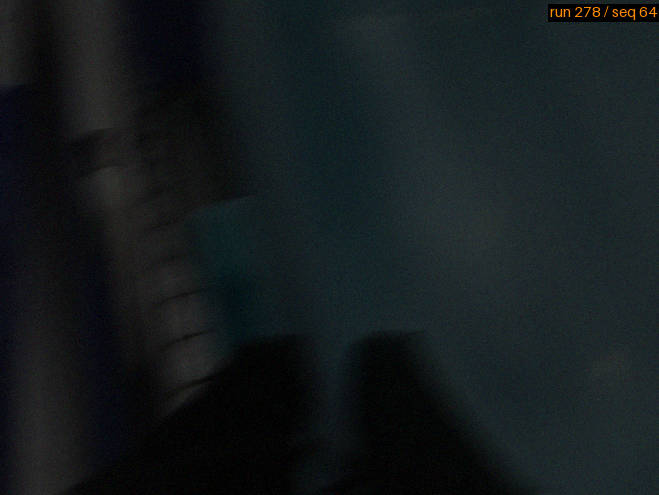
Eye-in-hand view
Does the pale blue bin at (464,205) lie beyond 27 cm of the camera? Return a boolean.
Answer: False
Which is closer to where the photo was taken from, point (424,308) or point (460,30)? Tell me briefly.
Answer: That would be point (424,308).
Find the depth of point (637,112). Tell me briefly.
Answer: Estimated at 23.3 cm.
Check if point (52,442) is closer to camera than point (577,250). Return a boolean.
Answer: False
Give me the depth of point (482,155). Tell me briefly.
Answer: The camera is 20.7 cm from point (482,155).
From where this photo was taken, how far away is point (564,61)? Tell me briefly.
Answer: I'd estimate 23.0 cm.
